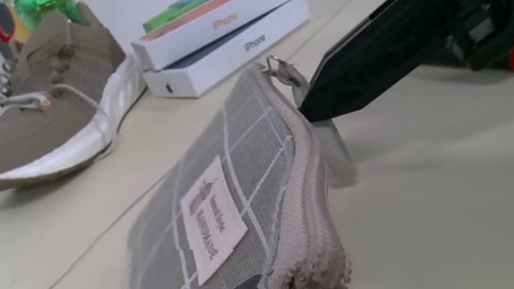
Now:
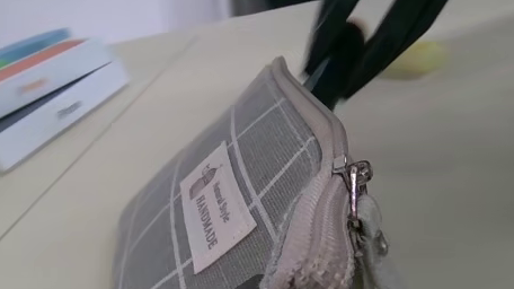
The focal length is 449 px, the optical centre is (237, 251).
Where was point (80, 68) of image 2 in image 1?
[268, 3]
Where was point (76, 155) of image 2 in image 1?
hidden
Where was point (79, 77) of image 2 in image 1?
[265, 12]
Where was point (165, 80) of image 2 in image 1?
[346, 14]
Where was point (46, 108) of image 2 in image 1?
[235, 41]
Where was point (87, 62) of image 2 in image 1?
out of view
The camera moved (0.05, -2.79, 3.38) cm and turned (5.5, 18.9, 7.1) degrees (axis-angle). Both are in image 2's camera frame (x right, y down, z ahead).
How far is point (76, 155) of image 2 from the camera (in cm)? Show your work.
Match in image 1: hidden, so can't triangulate
Depth ≈ 36.3 cm
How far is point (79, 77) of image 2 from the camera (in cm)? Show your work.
Match in image 1: (265, 12)
Lens distortion: small
Corrected for the turn = (265, 12) rotated by (-5.5, -18.9, -7.1) degrees = (89, 63)
Disparity in y = 63 − 77 = -14 px
Pixels from centre = 63 − 251 = -188 px
Depth = (focal length × move down − pixels from centre × move ahead) / disparity = (449 × (-2.79) − (-188) × 3.38) / (-14) = (-1252.71 − (-635.44)) / (-14) = -617.27 / (-14) = 44.1 cm
